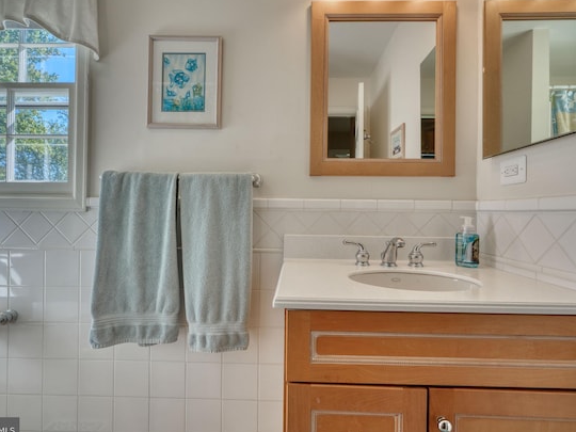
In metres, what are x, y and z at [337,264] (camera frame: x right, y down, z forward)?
(0.19, 0.18, 1.15)

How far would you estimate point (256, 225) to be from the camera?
1.22 meters

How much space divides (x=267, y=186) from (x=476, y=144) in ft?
2.77

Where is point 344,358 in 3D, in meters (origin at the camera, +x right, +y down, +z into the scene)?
(0.12, 0.32, 0.68)

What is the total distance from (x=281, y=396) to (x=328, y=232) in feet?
2.27

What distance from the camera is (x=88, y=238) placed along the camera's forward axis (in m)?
1.24

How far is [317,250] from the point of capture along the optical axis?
1.20 metres

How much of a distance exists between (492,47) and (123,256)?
156cm

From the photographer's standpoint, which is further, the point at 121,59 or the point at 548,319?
the point at 121,59

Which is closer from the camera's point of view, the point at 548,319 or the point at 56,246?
the point at 548,319

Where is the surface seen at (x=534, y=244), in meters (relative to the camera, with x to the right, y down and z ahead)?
(0.74, 0.09, 0.91)

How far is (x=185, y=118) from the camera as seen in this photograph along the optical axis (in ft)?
4.01

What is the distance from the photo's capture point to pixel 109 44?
1.23 meters

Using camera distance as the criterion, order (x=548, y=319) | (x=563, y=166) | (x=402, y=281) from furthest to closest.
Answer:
(x=402, y=281) > (x=563, y=166) > (x=548, y=319)

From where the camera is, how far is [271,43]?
1209mm

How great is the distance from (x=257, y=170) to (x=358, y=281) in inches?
22.6

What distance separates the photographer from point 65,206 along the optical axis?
1221 millimetres

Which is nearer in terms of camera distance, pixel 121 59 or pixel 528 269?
pixel 528 269

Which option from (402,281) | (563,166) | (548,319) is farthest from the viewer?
(402,281)

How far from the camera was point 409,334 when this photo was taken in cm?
68

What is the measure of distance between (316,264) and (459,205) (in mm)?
607

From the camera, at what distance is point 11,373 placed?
1.26m

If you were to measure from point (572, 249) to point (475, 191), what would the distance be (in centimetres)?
44
